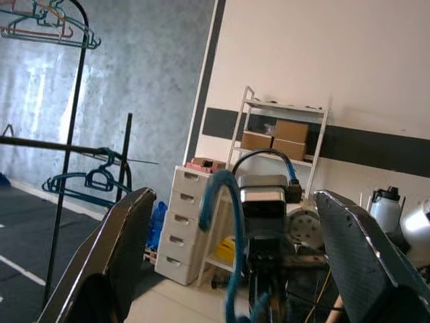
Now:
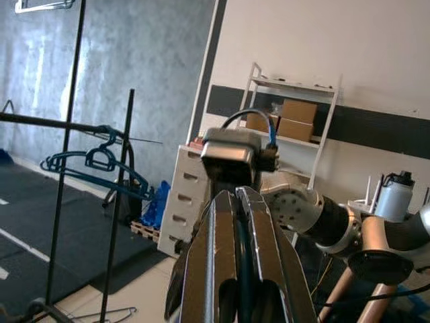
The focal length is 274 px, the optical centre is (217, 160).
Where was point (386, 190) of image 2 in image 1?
[375, 205]
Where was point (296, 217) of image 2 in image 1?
moved
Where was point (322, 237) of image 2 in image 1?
moved
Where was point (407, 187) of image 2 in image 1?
[394, 202]
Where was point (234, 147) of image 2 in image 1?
moved
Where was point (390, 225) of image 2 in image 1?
moved
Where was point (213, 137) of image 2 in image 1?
moved
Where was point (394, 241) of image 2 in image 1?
moved
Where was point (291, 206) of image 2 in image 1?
moved
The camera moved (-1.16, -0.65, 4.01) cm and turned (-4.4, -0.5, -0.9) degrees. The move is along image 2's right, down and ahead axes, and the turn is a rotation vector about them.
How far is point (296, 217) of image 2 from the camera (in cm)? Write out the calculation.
In image 1: it moved, so can't triangulate
Depth by eye ≈ 32.4 cm
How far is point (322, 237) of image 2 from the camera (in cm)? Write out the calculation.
In image 1: it moved, so can't triangulate
Depth by eye ≈ 34.2 cm
